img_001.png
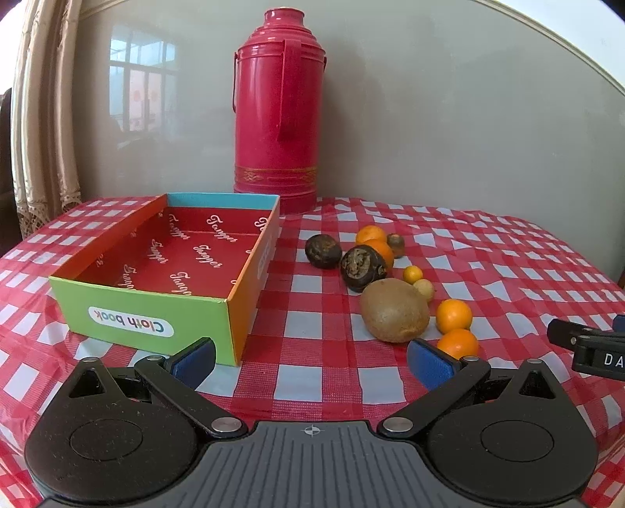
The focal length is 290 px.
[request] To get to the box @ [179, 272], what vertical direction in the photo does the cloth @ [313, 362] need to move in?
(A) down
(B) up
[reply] B
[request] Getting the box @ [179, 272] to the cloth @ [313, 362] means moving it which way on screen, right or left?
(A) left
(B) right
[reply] B
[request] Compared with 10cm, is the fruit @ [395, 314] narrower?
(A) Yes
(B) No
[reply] A
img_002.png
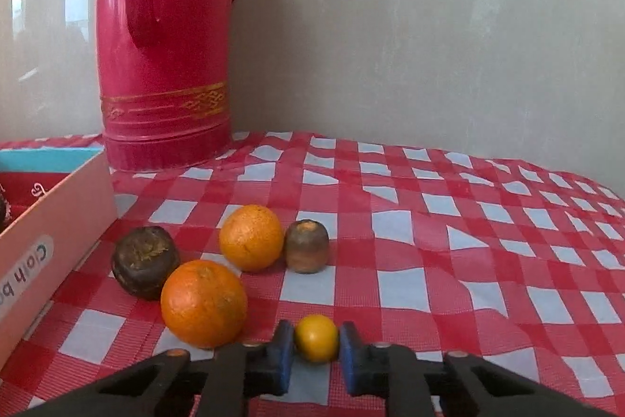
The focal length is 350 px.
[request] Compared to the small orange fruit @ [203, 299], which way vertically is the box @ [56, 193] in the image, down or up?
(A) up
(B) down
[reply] A
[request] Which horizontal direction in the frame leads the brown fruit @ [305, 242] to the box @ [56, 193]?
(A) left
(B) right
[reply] A
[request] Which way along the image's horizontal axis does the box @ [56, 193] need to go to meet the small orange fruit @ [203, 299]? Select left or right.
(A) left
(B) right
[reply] B
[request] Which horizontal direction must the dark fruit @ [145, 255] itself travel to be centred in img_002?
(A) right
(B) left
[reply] A
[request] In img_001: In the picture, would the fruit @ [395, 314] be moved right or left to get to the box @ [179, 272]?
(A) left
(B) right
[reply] A
